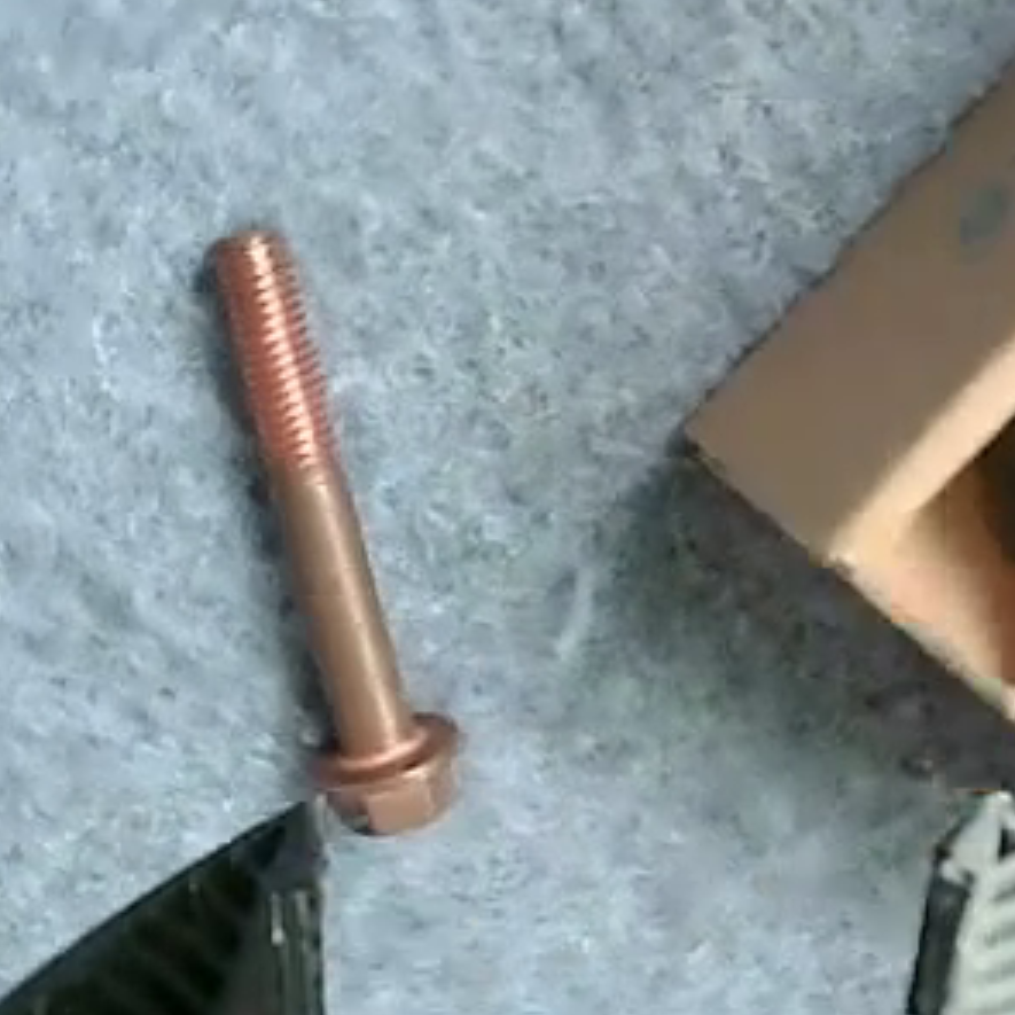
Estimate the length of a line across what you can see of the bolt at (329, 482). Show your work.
Real size ≈ 7.5 cm
Edges: (278, 238), (402, 831)
Size in the image = √((402 - 278)² + (831 - 238)²) = 606 px
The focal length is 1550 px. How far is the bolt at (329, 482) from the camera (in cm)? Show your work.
Distance = focal length × real size / size in the image = 1550 × 7.5 / 606 = 19.2 cm
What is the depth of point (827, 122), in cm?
18.5
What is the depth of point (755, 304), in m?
0.191
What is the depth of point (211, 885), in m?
0.122
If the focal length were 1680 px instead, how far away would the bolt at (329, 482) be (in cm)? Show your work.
Distance = focal length × real size / size in the image = 1680 × 7.5 / 606 = 20.8 cm
